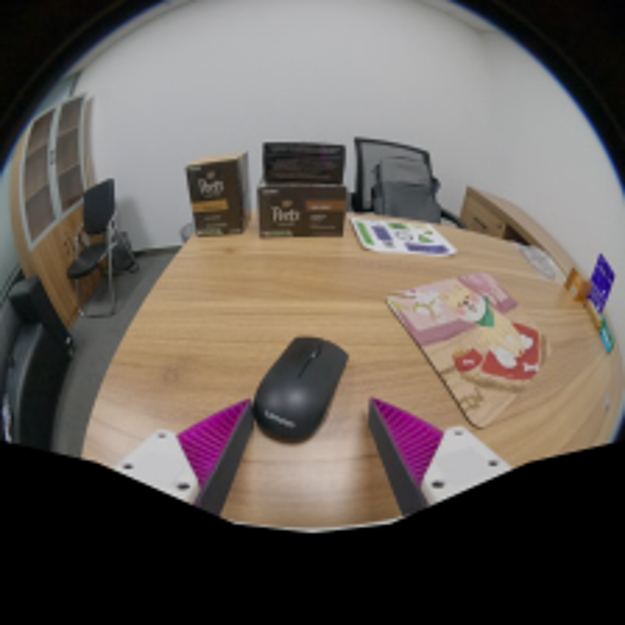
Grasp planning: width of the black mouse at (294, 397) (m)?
about 0.054 metres
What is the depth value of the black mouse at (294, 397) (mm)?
about 175 millimetres
